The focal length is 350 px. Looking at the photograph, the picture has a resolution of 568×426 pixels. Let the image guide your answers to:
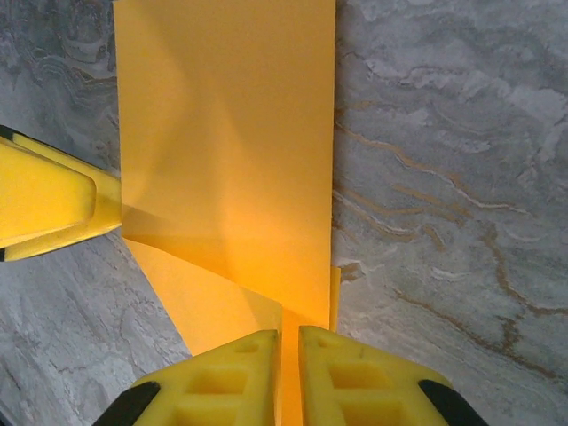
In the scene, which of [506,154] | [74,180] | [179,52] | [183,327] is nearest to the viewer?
[506,154]

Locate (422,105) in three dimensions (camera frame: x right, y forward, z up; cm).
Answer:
(3.9, 9.7, 3.1)

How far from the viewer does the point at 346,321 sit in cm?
11.5

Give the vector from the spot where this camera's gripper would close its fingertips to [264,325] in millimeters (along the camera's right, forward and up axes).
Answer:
(-8, 32, -5)

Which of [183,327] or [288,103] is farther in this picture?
[183,327]

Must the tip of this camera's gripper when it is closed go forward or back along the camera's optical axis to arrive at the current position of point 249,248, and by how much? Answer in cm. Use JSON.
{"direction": "forward", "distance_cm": 3.1}

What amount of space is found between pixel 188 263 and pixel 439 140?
0.338ft

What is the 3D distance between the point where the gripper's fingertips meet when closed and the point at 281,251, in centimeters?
3.4

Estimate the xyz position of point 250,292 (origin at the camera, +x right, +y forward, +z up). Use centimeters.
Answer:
(-1.3, 12.7, -2.9)

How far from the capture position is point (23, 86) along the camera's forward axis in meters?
0.224

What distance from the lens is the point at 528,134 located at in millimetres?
85

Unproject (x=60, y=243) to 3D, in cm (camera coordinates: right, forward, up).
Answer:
(-10.1, 15.5, -1.4)

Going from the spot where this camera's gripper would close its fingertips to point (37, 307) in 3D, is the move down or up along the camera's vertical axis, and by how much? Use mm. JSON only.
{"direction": "down", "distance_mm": 30}

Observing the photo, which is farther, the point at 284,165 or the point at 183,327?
the point at 183,327

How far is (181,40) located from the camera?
0.436 ft

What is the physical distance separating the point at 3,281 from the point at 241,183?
0.258m

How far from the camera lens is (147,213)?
0.150 m

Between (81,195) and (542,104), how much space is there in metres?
0.135

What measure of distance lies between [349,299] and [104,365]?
162mm

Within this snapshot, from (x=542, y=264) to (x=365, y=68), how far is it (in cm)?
7.2

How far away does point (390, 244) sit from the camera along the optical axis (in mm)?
105

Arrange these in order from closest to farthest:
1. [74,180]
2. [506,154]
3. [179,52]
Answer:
1. [506,154]
2. [74,180]
3. [179,52]

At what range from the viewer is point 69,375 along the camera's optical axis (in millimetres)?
221

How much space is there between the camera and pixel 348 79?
0.355ft

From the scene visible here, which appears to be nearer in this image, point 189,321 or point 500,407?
point 500,407

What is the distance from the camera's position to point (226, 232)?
0.423ft

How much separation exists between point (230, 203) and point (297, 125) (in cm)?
3.8
